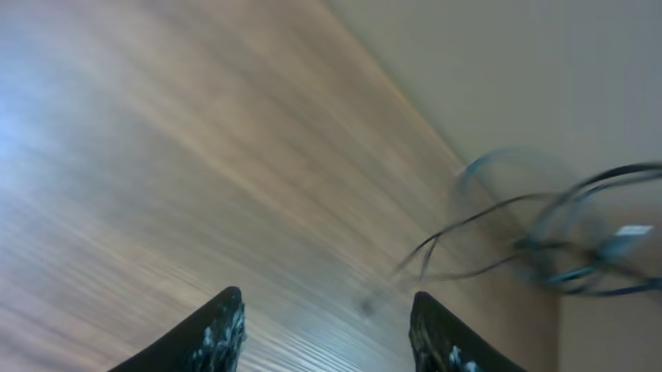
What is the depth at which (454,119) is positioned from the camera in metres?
0.727

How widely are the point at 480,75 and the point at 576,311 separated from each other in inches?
32.72

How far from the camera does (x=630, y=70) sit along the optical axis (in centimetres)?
51.5

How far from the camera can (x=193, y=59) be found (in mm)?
428

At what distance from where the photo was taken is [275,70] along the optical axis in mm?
505

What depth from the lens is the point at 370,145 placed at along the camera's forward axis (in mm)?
605

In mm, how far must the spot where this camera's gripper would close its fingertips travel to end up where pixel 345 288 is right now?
434

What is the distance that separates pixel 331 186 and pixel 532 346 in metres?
0.733

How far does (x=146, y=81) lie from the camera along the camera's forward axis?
1.267 ft

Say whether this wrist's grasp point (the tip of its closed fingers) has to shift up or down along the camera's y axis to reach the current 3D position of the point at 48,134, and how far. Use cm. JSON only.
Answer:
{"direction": "up", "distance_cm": 8.4}

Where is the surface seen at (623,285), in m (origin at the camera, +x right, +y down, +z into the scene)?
(0.837, 0.284, 0.953)

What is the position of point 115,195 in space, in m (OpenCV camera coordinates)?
(-0.224, 0.009, 0.346)

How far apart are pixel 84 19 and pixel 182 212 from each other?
23.3cm

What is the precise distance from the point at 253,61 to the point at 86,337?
38.4 centimetres

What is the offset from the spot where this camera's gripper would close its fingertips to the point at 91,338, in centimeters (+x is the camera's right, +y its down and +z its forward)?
(-22.6, 11.0, 21.8)

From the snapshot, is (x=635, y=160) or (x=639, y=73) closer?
(x=639, y=73)

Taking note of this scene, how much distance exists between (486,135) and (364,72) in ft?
1.025

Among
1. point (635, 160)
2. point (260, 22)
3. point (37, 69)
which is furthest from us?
point (635, 160)

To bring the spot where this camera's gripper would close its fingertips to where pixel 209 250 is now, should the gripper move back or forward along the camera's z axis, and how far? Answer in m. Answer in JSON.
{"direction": "forward", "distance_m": 0.300}

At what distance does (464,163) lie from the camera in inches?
31.49

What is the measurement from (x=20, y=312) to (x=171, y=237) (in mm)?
135

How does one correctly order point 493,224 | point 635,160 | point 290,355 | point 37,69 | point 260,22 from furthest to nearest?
point 493,224, point 635,160, point 260,22, point 290,355, point 37,69

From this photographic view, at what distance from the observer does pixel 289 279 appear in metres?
0.454

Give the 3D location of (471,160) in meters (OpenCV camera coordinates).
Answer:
(0.339, -0.064, 0.813)

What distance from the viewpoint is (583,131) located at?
0.633m

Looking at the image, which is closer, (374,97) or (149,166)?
(149,166)

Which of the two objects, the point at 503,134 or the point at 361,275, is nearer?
the point at 361,275
